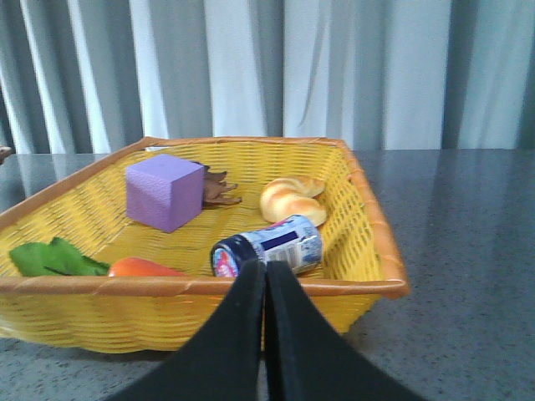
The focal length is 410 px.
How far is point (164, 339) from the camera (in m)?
0.25
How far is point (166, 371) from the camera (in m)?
0.06
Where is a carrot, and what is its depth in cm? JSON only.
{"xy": [129, 266], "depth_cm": 28.8}
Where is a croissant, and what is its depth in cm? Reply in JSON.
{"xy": [288, 195], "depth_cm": 43.2}
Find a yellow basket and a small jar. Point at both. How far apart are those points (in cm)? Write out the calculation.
Yellow basket: at (110, 315), depth ≈ 24.0 cm
Small jar: at (292, 241), depth ≈ 32.5 cm
Gap in the image plane ≈ 11.6 cm
Depth gap = 32.5 − 24.0 = 8.5 cm
Distance = √(gap in the image plane² + depth gap²) = √(11.6² + 8.5²) = 14.4 cm
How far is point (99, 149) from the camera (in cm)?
79.5
